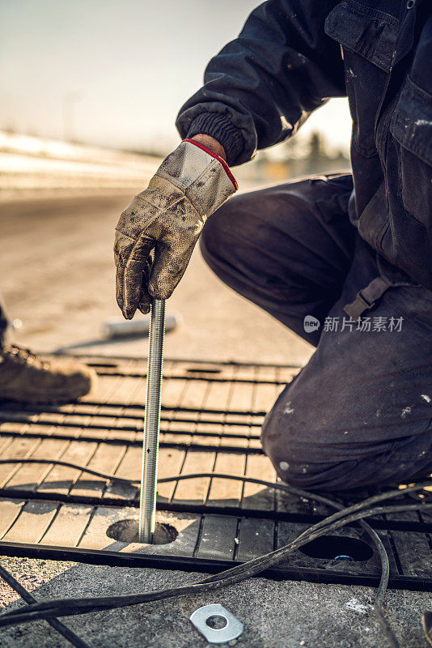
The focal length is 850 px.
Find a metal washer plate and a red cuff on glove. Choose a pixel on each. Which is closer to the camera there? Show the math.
Metal washer plate: pixel (213, 632), depth ≈ 93.7 cm
Red cuff on glove: pixel (217, 158), depth ≈ 105.5 cm
Depths: 93.7 < 105.5
Closer: metal washer plate
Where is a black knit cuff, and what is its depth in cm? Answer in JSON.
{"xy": [219, 133], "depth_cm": 111.2}
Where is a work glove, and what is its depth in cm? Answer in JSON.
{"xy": [167, 225], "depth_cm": 102.2}
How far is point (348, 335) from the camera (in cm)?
119.3
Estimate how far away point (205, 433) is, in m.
1.358
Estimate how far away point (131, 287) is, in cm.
104.3
